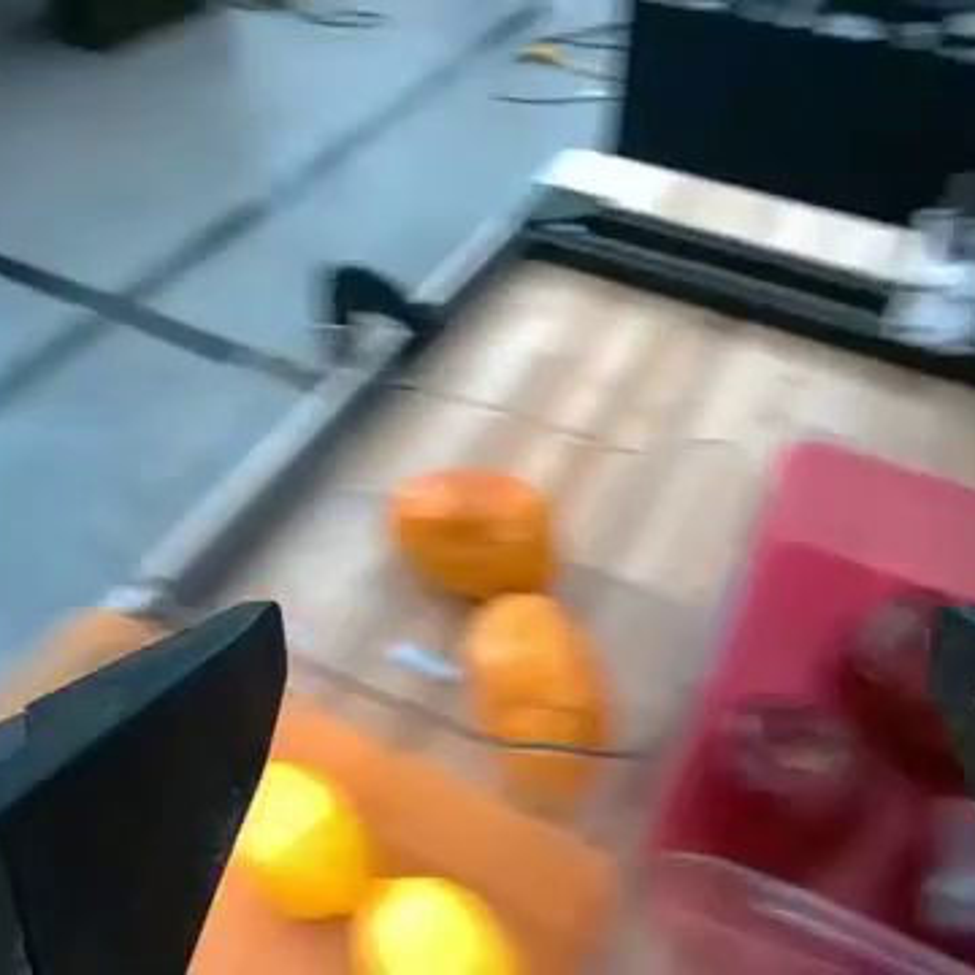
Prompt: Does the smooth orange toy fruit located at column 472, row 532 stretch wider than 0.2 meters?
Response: no

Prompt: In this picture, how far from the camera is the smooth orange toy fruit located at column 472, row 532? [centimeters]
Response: 42.2 centimeters

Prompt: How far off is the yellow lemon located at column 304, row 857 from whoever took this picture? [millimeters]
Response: 328 millimeters

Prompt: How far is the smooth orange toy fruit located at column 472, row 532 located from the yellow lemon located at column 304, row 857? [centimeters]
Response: 16.1 centimeters

